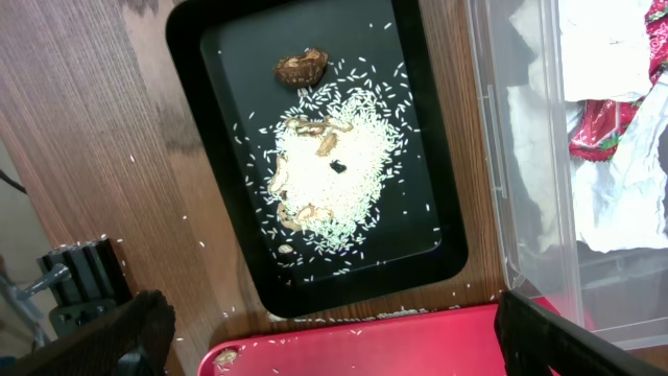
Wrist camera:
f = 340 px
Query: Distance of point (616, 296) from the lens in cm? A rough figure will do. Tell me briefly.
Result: Maybe 34 centimeters.
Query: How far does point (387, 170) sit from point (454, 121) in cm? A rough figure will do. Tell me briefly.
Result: Approximately 7 centimeters.
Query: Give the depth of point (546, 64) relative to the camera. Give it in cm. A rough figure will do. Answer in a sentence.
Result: It's 21 centimeters away.
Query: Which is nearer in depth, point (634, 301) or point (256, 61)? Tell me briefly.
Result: Point (256, 61), it seems.
